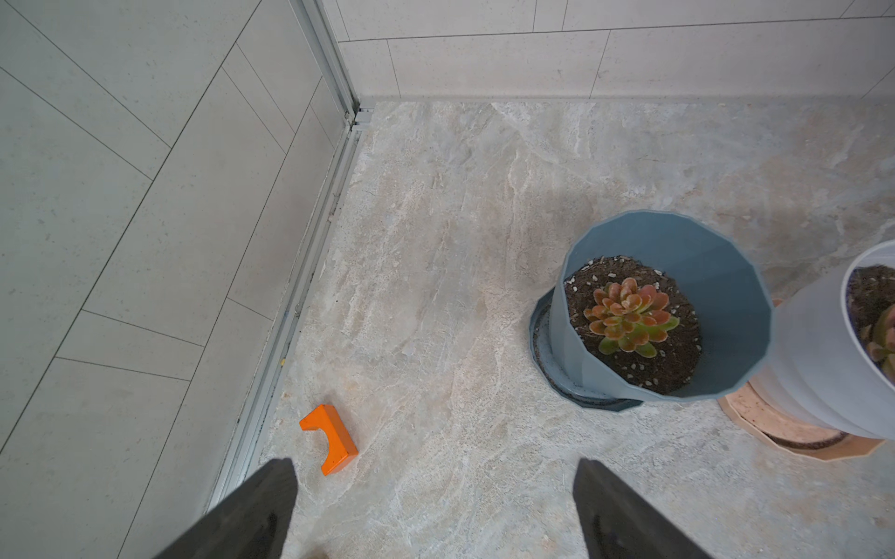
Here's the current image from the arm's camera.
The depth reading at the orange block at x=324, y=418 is thirteen inches.
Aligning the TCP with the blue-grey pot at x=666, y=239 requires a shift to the right.
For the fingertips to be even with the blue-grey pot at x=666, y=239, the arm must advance eight inches.
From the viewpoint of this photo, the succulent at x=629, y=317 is ten inches away.
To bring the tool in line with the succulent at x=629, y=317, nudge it right.
